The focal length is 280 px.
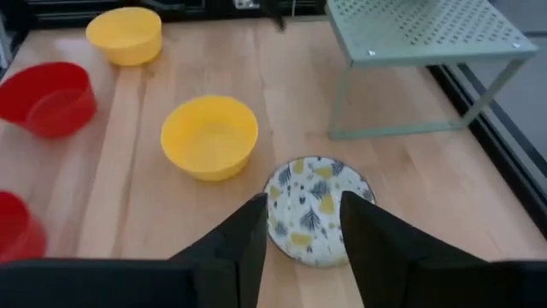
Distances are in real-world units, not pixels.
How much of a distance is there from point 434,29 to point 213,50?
0.353 metres

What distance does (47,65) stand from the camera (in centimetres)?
39.8

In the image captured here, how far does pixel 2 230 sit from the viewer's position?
0.307 m

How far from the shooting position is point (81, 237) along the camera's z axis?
0.309 m

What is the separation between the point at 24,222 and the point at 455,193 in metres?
0.522

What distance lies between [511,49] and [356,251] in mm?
358

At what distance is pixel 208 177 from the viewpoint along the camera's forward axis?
331 mm

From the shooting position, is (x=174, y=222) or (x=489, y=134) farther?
(x=489, y=134)

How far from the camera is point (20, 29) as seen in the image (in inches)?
19.71

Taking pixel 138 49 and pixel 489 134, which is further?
pixel 138 49

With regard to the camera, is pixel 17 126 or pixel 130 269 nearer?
pixel 130 269

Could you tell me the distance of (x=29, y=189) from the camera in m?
0.339

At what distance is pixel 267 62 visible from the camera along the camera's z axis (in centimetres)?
49.0

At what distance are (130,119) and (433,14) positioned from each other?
1.434 ft

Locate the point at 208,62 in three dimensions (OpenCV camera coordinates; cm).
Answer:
(-11.6, -16.3, 48.5)

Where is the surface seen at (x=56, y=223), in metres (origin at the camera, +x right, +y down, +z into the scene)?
(-0.252, 0.079, 0.316)

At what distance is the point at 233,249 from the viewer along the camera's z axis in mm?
62
